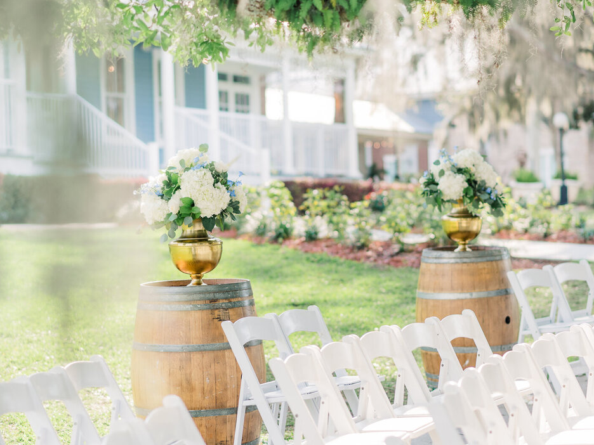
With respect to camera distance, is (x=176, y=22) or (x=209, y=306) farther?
(x=176, y=22)

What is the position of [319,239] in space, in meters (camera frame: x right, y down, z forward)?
(0.36, 0.28, 12.74)

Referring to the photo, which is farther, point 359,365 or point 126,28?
point 126,28

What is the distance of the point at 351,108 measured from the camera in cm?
1955

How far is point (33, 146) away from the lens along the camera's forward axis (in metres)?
1.77

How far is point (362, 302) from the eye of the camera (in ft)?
30.2

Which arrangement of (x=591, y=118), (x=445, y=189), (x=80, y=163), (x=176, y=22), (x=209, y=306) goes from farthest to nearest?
(x=591, y=118) → (x=445, y=189) → (x=176, y=22) → (x=209, y=306) → (x=80, y=163)

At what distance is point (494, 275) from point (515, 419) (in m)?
2.62

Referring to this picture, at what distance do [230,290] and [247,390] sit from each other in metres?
0.56

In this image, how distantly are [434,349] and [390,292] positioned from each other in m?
4.00

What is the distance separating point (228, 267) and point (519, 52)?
20.9 feet

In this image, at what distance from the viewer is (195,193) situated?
4.35m

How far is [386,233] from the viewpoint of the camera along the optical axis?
1427 cm

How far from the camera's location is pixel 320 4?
12.1 feet

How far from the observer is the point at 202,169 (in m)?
4.42

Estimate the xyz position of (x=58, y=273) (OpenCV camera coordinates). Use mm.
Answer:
(-587, 126, 1966)

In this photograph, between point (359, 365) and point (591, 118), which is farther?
point (591, 118)

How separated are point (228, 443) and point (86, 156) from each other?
8.86 ft

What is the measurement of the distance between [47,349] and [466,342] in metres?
3.56

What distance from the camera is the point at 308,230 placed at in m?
12.7

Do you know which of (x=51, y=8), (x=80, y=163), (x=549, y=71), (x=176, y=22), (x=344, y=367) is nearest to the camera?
(x=80, y=163)

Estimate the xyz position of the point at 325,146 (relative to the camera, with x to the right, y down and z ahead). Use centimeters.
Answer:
(67, -176, 1845)

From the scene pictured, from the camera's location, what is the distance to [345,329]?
7.96 m
